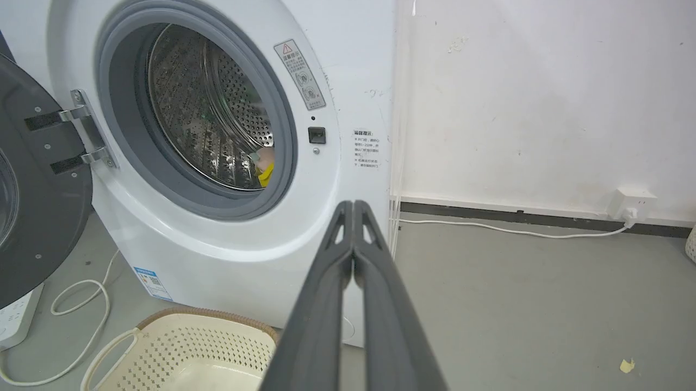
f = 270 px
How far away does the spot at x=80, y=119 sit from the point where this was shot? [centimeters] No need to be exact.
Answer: approx. 43 cm
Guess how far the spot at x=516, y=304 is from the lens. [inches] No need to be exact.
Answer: approx. 25 in
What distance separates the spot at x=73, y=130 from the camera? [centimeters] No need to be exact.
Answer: approx. 43 cm
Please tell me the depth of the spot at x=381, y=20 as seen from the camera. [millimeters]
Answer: approx. 249 mm
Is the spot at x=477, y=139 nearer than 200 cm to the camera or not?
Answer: yes
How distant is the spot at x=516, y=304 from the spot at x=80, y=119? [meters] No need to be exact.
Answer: approx. 0.98 m
